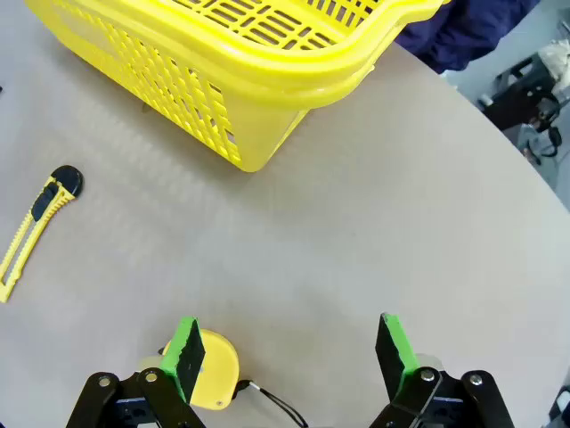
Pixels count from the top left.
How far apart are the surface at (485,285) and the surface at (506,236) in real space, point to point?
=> About 0.062m.
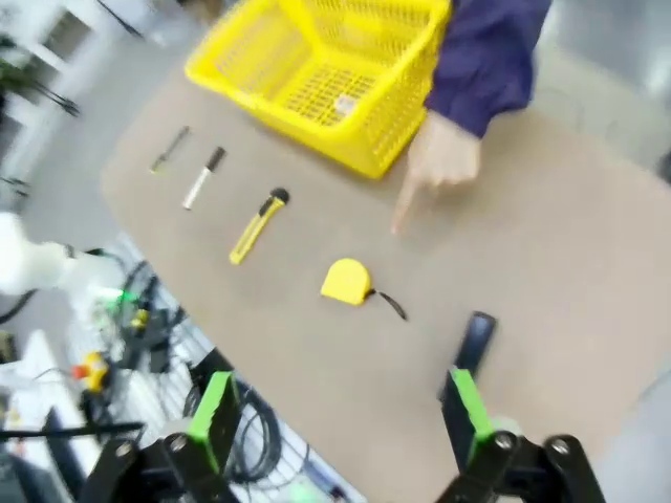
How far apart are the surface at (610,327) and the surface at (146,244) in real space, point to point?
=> About 0.809m.
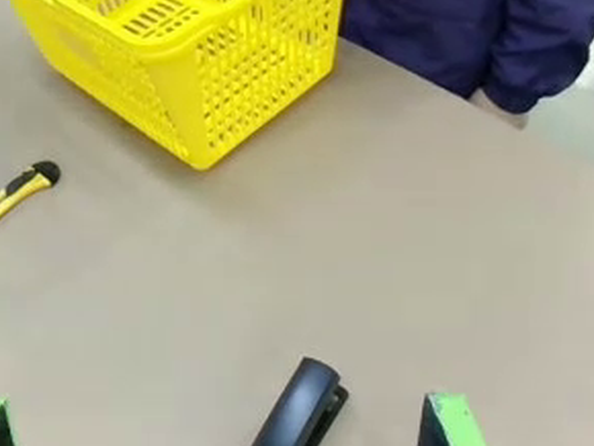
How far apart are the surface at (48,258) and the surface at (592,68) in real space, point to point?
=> About 1.834m.
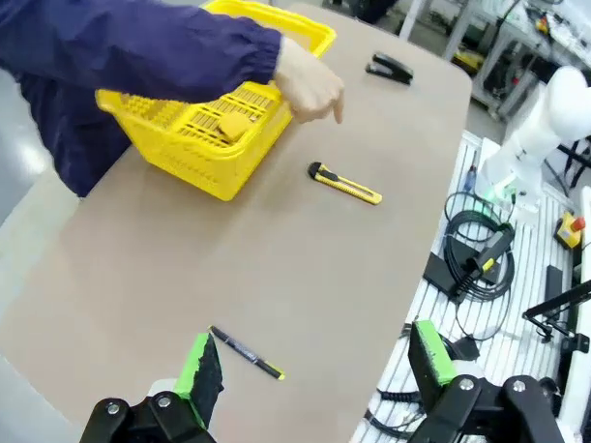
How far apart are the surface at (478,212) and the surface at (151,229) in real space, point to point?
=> About 0.767m.
